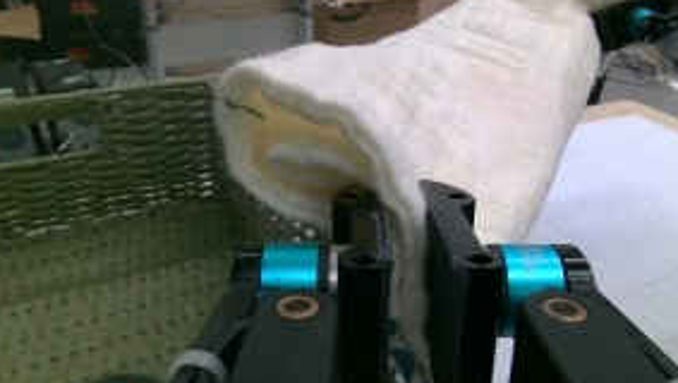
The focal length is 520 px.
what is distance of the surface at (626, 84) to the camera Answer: I'd estimate 280.0 cm.
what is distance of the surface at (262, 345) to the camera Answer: I'd estimate 6.2 cm.
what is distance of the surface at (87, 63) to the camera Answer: I'd estimate 246.2 cm.
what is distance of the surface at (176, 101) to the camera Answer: I'd estimate 42.5 cm.
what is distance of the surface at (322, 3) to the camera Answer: I'd estimate 233.9 cm.
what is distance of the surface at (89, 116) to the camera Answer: I'd estimate 40.2 cm.
